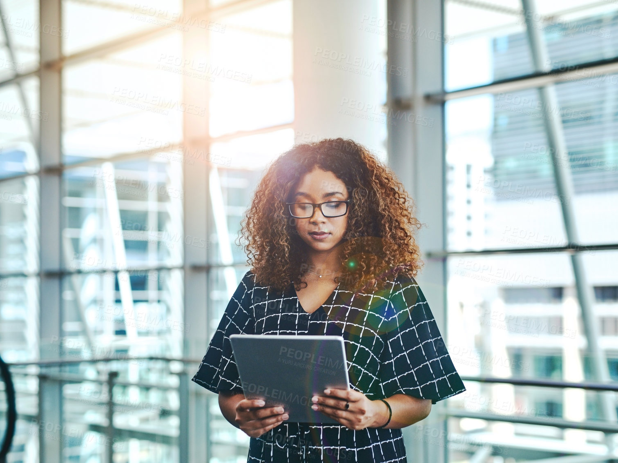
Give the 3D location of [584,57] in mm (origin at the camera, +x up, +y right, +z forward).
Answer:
(842, 1334, 3154)

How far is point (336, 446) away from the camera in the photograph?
4.38ft

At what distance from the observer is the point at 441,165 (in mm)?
3422

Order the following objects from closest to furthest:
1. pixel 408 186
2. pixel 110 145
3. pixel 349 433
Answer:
pixel 349 433, pixel 408 186, pixel 110 145

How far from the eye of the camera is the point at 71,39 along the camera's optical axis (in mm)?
6058

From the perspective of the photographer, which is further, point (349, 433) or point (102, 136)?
point (102, 136)

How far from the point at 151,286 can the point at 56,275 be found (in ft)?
4.40

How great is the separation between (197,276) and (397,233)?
3.58 m

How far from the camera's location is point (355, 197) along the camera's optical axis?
140 centimetres

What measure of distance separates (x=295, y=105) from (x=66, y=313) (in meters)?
3.88

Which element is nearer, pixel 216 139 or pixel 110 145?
pixel 216 139

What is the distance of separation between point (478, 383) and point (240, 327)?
147 centimetres

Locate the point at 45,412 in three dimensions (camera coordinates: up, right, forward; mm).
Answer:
(-1045, -1520, 3850)

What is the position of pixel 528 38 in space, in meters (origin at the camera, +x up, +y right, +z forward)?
(0.98, 1.11, 3.31)

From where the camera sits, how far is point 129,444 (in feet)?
11.3

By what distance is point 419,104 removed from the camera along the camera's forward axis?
3337 mm

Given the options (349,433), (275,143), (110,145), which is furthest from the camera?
(110,145)

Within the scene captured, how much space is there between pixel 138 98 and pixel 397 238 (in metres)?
4.68

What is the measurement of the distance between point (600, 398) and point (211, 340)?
2.09 m

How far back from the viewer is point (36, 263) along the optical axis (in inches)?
255

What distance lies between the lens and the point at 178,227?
517 cm

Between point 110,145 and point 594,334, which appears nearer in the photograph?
point 594,334

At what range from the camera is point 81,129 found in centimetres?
613
